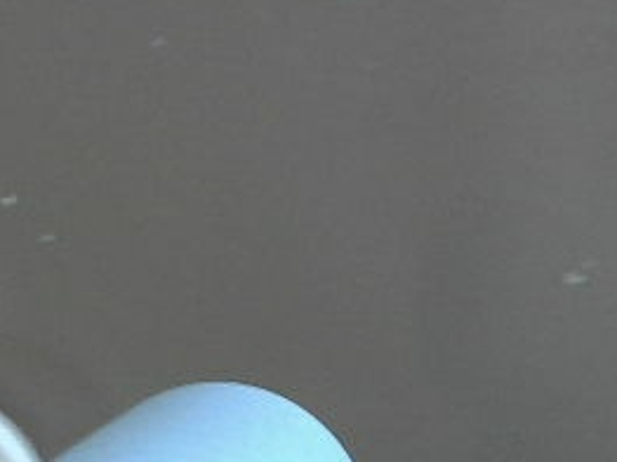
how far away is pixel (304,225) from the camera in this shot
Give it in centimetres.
Approx. 26 centimetres
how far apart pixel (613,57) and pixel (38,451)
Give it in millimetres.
Approx. 167 millimetres
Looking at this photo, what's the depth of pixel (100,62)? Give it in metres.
Approx. 0.26 metres
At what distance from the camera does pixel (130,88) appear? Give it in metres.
Approx. 0.26 metres
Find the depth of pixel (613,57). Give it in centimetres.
Approx. 24 centimetres
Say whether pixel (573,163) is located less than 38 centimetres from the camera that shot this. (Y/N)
Y
